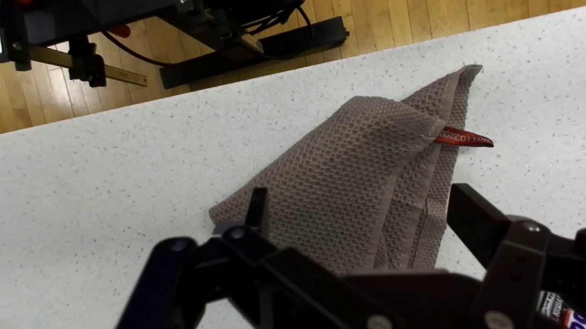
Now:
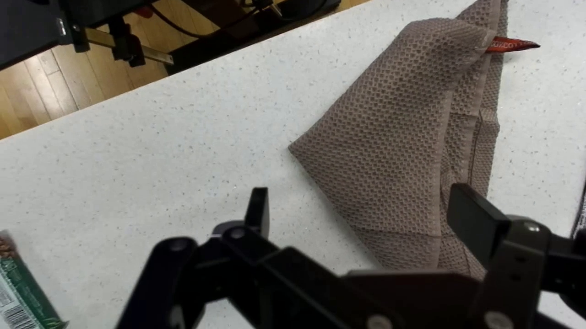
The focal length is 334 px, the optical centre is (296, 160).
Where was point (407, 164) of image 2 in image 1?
[336, 250]
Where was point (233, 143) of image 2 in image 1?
[155, 195]
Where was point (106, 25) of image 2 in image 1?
[65, 43]
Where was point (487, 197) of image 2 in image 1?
hidden
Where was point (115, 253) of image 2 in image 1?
[14, 293]
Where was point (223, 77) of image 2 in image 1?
[152, 122]
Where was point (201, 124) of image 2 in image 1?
[123, 169]
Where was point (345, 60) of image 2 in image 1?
[285, 124]
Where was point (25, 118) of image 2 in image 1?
[19, 110]
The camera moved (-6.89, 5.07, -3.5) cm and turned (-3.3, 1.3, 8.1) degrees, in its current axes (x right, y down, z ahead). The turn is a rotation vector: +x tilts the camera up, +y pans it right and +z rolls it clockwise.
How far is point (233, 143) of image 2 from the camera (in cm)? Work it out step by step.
Match in image 1: (155, 195)
Lens distortion: small
With the camera's turn undone = (155, 195) rotated by (3.3, -1.3, -8.1) degrees = (152, 196)
Disparity in x = 152 − 233 = -81 px
Pixels from centre = 152 − 296 = -144 px
Depth = (focal length × move right − pixels from centre × move ahead) ÷ disparity = (334 × (-6.89) − (-144) × (-3.5)) ÷ (-81) = (-2301.26 − 504) ÷ (-81) = -2805.26 ÷ (-81) = 34.6 cm
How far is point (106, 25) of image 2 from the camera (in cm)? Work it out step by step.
Match in image 1: (65, 43)
Lens distortion: small
With the camera's turn undone = (65, 43) rotated by (3.3, -1.3, -8.1) degrees = (33, 55)
Disparity in x = 33 − 106 = -73 px
Pixels from centre = 33 − 296 = -263 px
Depth = (focal length × move right − pixels from centre × move ahead) ÷ disparity = (334 × (-6.89) − (-263) × (-3.5)) ÷ (-73) = (-2301.26 − 920.5) ÷ (-73) = -3221.76 ÷ (-73) = 44.1 cm
